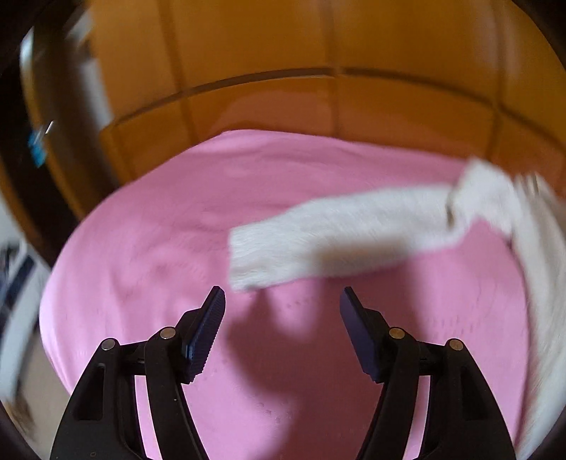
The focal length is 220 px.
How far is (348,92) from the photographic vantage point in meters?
0.35

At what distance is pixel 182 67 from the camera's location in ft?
1.22

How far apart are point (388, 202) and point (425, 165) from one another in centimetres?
19.9

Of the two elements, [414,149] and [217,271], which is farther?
[414,149]

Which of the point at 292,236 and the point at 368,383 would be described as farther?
the point at 292,236

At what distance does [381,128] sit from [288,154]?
0.22 meters

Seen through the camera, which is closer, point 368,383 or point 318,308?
point 368,383

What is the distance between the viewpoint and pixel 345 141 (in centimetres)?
39.5

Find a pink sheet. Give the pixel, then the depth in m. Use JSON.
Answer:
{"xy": [159, 248], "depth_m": 0.197}

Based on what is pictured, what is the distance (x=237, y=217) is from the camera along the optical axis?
0.747 feet

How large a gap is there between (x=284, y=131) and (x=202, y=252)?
0.37m

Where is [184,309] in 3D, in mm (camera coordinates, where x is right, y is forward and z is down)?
(-77, 149, 56)

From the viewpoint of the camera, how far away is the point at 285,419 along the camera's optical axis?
0.300 feet

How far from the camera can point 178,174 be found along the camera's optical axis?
1.071 ft

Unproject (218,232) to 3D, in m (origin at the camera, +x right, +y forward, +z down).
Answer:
(-0.064, 0.209, -0.004)

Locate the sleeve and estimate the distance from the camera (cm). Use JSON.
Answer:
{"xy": [318, 241], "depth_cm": 17.7}

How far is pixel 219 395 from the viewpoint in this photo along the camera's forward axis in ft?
0.34

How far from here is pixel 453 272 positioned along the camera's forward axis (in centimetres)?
14.4

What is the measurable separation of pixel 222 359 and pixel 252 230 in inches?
4.43
